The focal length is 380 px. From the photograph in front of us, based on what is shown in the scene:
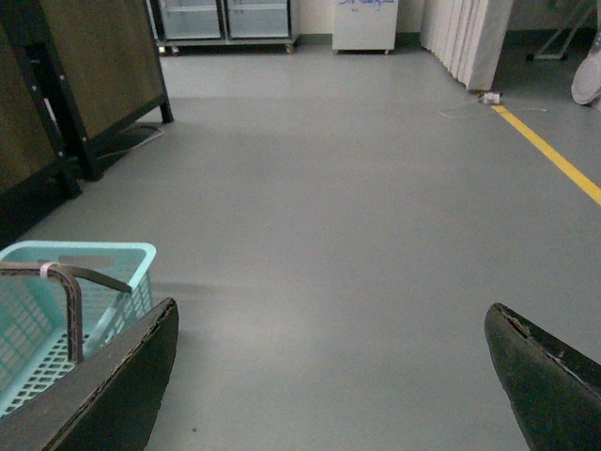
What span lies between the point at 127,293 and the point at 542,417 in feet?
2.056

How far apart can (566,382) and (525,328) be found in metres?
0.015

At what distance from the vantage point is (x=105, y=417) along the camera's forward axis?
0.223ft

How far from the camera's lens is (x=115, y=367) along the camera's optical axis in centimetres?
7.1

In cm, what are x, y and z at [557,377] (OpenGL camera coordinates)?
(5.1, -3.0, -7.4)

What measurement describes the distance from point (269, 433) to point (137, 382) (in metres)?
0.598

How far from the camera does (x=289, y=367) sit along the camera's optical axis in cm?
69.9

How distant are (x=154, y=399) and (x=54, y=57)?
138.8 centimetres

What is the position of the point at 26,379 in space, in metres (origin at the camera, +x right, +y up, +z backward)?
(-0.485, -0.264, -0.655)

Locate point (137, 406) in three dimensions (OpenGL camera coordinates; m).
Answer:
(-0.035, -0.037, -0.078)

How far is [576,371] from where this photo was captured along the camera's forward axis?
0.235ft

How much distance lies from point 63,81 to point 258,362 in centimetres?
108.6

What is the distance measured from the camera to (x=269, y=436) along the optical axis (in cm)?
59.4

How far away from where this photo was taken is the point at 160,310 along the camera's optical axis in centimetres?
8.9

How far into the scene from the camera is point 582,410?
0.069 m

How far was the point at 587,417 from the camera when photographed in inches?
2.69

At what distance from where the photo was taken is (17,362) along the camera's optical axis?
2.178 ft
